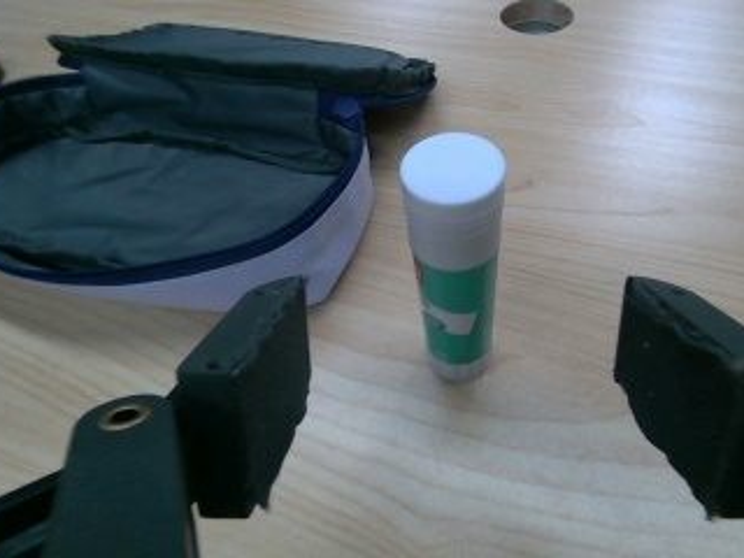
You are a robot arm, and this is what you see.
Check whether the glue stick at [452, 256] measures more than 1 cm from side to side.
(A) No (B) Yes
B
